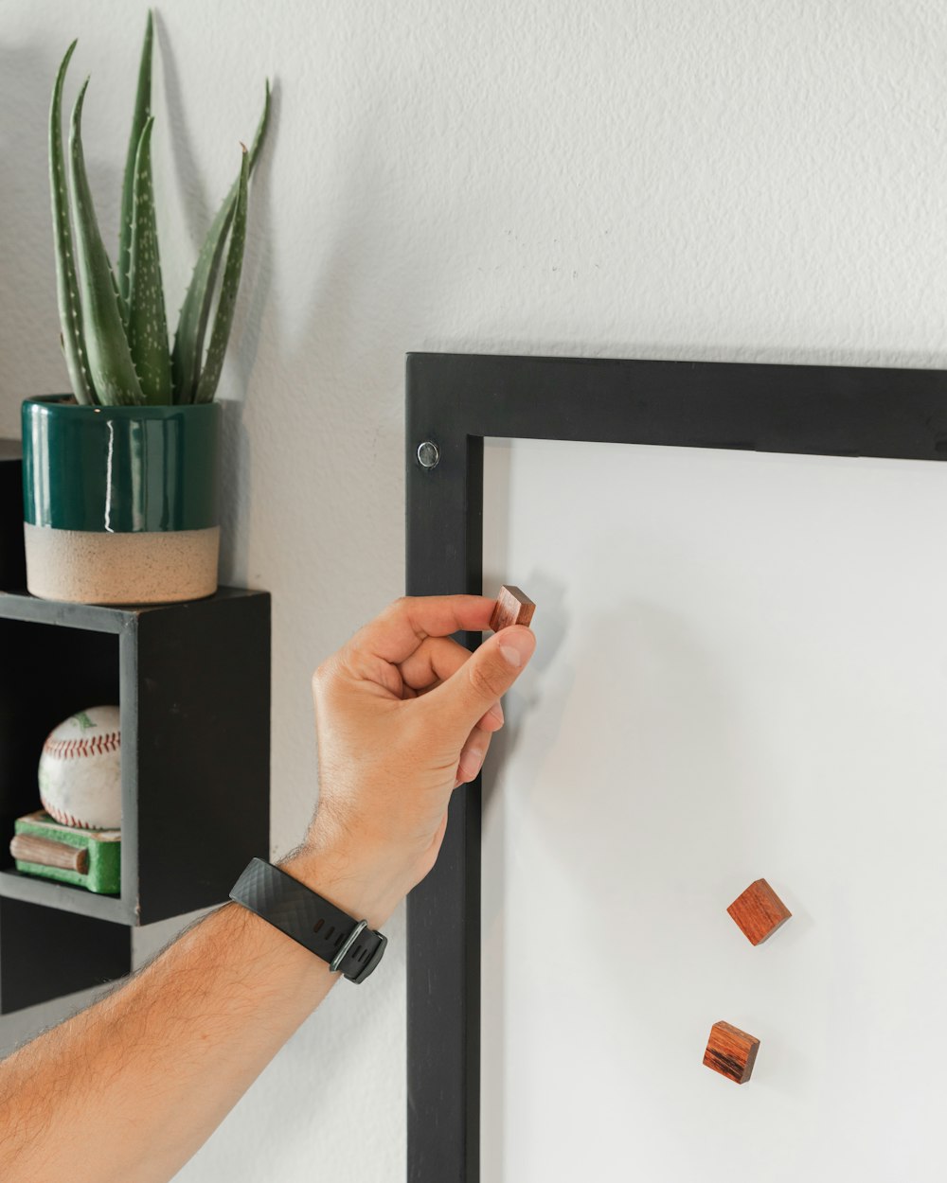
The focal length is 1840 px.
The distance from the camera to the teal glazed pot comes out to 110cm.
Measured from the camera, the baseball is 116cm away.
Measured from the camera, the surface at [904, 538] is 95cm away.
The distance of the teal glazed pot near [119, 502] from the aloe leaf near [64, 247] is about 16cm.
